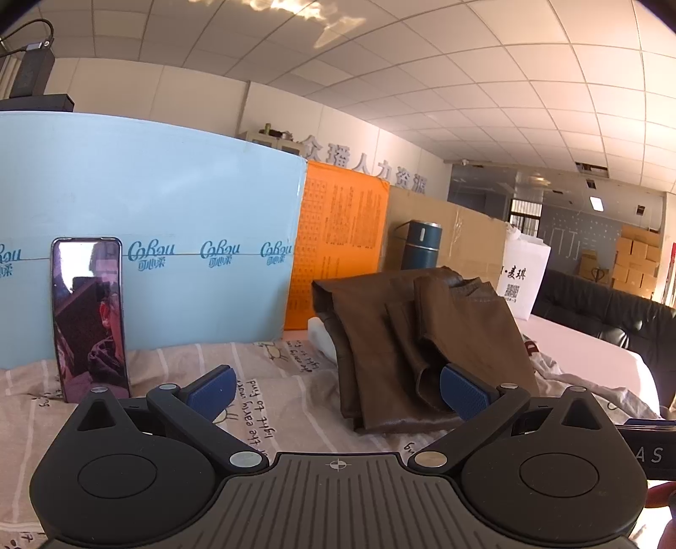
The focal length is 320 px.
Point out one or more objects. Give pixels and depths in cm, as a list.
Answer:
- phone (91, 320): 22.7 cm
- light blue panel (168, 202): 29.1 cm

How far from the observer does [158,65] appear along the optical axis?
8.635 ft

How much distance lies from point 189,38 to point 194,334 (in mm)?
3473

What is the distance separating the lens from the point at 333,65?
9.303 ft

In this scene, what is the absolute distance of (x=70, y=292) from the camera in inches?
8.35

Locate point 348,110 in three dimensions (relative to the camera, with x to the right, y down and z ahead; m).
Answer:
(0.139, -2.720, 4.203)

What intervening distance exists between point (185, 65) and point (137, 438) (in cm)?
434.1

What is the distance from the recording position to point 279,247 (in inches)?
16.82

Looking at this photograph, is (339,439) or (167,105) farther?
(167,105)

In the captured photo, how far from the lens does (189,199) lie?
1.014ft

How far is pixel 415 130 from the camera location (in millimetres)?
4605

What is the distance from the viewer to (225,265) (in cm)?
36.7

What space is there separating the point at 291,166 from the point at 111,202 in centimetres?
24.2

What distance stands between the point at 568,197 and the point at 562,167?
3.814 feet

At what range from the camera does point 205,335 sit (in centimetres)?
36.4

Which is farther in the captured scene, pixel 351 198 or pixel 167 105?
pixel 167 105

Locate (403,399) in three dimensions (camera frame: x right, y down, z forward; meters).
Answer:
(0.060, 0.102, 0.279)

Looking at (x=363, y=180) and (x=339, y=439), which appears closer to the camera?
(x=339, y=439)
